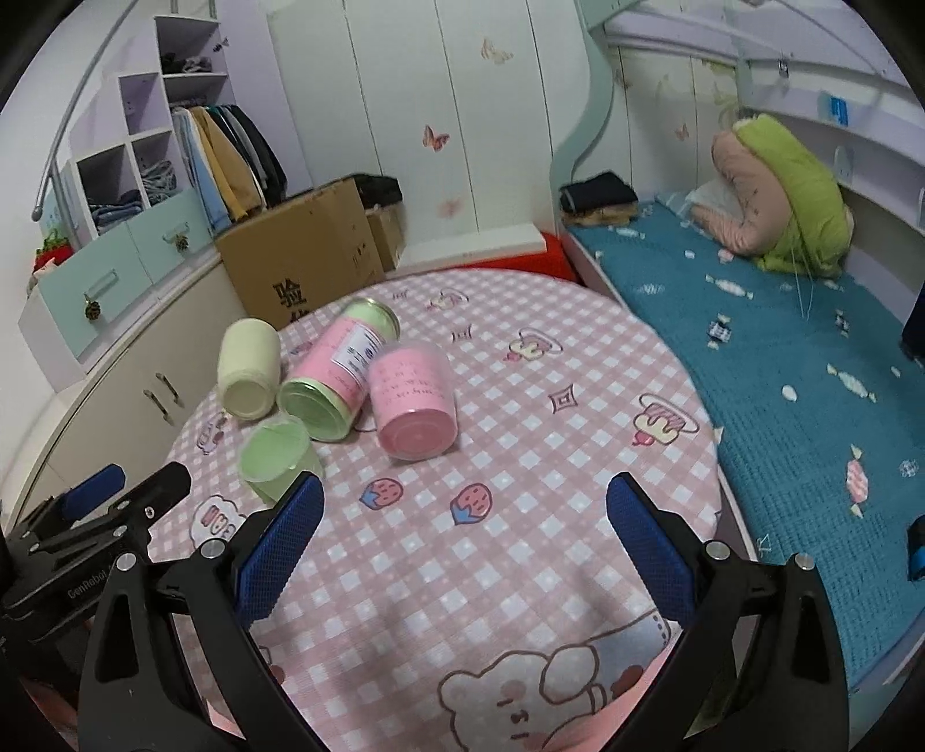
[INFO] est. length of the pink cup at column 409, row 374: 0.090 m
[INFO] the pink cup at column 409, row 374 grasp width: 0.057 m
[INFO] distance the green-lidded pink jar at column 325, row 390 to the pink cup at column 409, row 374: 0.068 m
